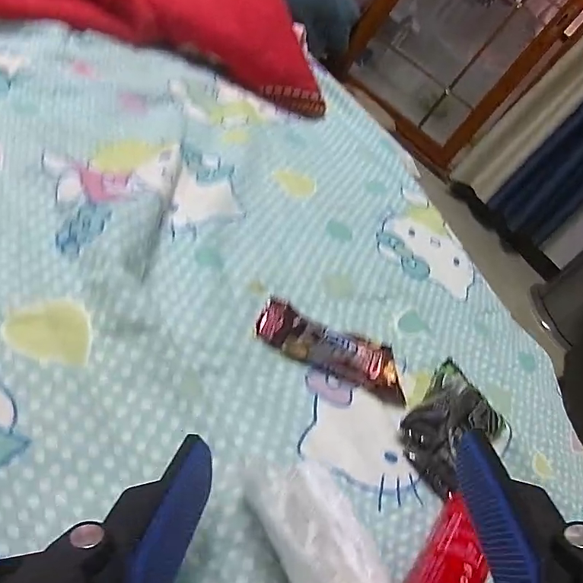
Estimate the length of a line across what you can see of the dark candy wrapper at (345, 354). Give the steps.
Actual span ≈ 7.6 cm
Opposite edges: (258, 316), (398, 378)
Span in pixels = √((398 − 258)² + (378 − 316)²) = 153 px
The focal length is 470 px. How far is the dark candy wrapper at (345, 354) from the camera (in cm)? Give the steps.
Distance from the camera = focal length × actual span / span in pixels = 470 × 7.6 / 153 = 23.3 cm
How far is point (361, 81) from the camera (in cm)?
232.0
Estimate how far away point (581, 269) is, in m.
1.724
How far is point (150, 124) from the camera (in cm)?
25.4
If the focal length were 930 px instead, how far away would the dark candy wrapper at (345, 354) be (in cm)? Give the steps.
Distance from the camera = focal length × actual span / span in pixels = 930 × 7.6 / 153 = 46.2 cm
